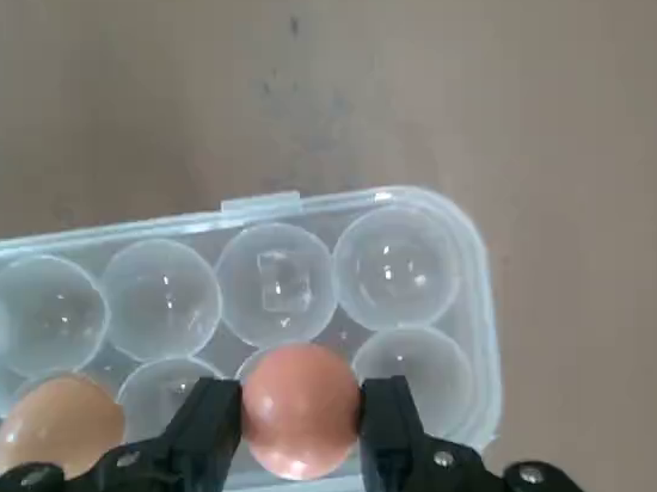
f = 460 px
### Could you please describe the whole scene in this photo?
A black two-fingered gripper is holding a reddish-brown egg over a clear plastic tray with rounded cups. Another, lighter brown egg is at the lower left, and several of the cups are empty. The tray sits on a plain brownish surface with a few dark marks.

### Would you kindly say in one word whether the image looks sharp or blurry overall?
Blurry

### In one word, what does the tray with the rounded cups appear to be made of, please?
Plastic

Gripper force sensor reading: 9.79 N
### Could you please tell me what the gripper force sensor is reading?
The gripper force sensor reads 9.79 N.

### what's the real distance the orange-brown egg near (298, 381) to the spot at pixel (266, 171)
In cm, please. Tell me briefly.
Close to 11.1 cm.

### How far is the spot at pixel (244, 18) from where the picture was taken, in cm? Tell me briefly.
It's roughly 21.0 cm from the lens.

